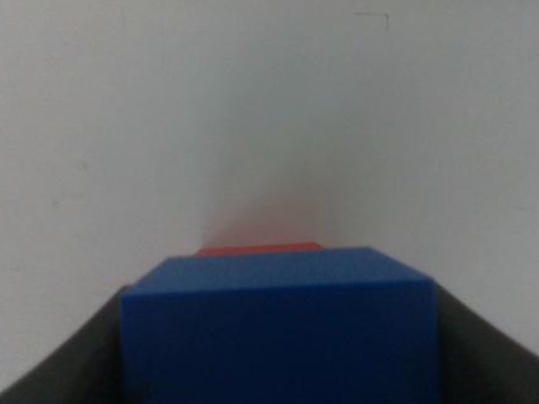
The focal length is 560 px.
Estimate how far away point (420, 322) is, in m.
0.099
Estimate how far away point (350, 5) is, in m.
0.241
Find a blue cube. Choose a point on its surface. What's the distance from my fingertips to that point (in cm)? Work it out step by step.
Where the fingertips would meet: at (287, 318), depth ≈ 11.9 cm
Blue cube: at (268, 328), depth ≈ 9.4 cm
Ahead = object depth - fingertip depth = 9.4 - 11.9 = -2.5 cm
Right of the fingertips ≈ -0.4 cm
Down from the fingertips ≈ -0.4 cm
Total distance = √(ahead² + right² + down²) = √((-2.5)² + (-0.4)² + (-0.4)²) = 2.6 cm
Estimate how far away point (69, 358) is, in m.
0.087
